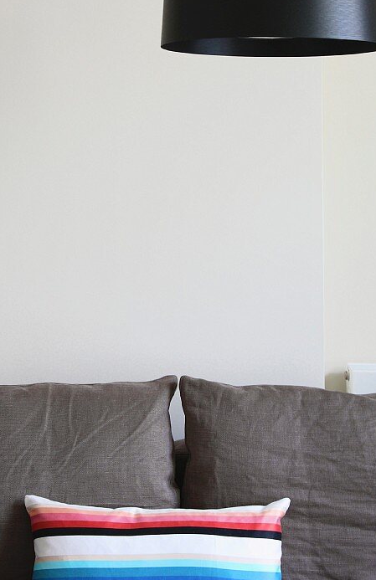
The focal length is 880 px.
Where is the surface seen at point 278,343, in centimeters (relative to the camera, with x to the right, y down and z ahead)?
(28, 16, 270)

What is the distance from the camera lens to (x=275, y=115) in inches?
104

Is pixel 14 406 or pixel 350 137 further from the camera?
pixel 350 137

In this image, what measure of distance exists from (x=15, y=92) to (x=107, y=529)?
1315mm

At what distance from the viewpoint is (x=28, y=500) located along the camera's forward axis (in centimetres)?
216

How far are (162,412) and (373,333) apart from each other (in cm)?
85

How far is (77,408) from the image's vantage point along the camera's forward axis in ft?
7.54

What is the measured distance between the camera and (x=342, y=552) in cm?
219

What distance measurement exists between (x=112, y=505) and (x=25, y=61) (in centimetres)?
132

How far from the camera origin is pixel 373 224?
281 cm

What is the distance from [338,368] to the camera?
9.31 ft

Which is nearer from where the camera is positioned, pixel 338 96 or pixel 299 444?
pixel 299 444

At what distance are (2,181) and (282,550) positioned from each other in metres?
1.33

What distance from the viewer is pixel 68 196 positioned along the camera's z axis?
265 cm

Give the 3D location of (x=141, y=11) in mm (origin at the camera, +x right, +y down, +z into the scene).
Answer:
(-139, -841, 2599)

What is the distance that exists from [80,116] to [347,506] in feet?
4.42

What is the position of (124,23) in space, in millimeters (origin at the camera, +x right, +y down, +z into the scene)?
(-192, -804, 2606)

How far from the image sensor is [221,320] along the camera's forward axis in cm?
270

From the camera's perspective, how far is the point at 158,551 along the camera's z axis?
6.74 ft

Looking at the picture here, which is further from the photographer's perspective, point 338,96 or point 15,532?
point 338,96

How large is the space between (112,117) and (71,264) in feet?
1.52
